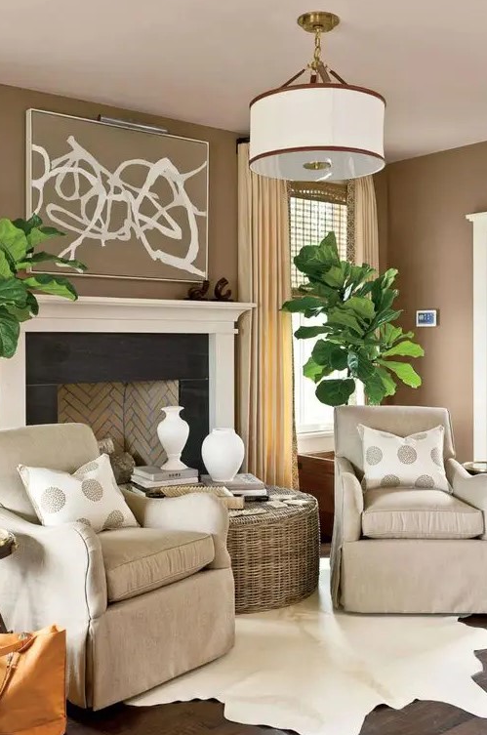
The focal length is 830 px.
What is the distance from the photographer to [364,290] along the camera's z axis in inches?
202

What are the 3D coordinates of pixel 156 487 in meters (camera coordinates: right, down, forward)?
(-0.45, 0.62, 4.32)

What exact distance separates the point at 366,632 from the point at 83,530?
1389 mm

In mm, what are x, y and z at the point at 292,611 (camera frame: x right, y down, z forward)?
(222, 1108, 3776)

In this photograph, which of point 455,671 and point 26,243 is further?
point 26,243

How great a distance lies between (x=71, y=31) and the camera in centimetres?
373

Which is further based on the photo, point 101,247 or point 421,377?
point 421,377

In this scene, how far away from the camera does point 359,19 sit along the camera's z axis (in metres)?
3.56

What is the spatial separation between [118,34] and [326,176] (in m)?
1.20

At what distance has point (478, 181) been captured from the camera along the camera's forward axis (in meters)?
5.73

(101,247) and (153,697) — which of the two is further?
(101,247)

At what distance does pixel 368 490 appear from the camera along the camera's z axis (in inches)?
157

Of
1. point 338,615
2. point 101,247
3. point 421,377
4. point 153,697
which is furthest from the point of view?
point 421,377

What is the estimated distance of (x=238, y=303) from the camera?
530 cm

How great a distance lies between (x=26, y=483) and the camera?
3197 mm

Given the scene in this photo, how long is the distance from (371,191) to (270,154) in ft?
10.9

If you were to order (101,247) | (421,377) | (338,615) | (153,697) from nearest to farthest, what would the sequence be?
(153,697) → (338,615) → (101,247) → (421,377)

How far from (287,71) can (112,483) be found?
7.61 ft

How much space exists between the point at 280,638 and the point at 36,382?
2021mm

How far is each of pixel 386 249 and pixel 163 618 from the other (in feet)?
13.5

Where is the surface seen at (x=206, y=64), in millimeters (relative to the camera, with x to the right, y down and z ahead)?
(-188, -1536, 4183)

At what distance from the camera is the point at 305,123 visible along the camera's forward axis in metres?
2.87

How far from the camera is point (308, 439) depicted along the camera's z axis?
5.96 m
